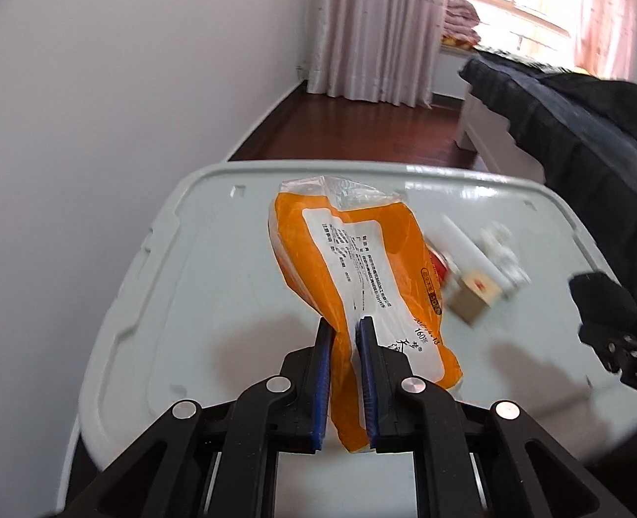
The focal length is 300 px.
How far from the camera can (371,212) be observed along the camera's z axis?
0.506ft

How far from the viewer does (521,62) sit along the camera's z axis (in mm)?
710

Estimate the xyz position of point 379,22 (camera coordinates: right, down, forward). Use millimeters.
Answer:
(322, -1396, 1366)

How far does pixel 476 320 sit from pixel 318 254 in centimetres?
22.8

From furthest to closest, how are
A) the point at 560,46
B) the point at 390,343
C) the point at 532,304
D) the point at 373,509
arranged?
the point at 560,46 > the point at 532,304 > the point at 373,509 > the point at 390,343

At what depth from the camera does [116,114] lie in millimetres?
452

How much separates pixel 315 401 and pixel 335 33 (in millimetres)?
2004

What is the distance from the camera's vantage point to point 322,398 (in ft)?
0.254

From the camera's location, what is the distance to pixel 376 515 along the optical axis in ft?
0.491

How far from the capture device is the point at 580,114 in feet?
1.414

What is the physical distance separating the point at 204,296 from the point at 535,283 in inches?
14.60

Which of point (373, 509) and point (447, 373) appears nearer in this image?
point (447, 373)

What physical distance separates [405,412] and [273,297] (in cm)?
22.9

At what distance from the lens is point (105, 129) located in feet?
1.429

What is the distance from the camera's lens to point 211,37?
2.239ft

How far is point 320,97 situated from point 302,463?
2.053 meters

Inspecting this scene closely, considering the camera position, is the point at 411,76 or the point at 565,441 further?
the point at 411,76

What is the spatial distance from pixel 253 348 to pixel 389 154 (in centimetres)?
122.6

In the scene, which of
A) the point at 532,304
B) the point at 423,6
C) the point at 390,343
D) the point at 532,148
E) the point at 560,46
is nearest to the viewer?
the point at 390,343

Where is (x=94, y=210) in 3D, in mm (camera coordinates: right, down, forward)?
(-430, -90, 459)

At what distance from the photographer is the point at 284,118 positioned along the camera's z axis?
5.082ft

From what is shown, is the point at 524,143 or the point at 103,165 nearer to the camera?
the point at 103,165

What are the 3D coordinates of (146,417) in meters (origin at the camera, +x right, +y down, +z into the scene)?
(-0.146, 0.129, 0.198)
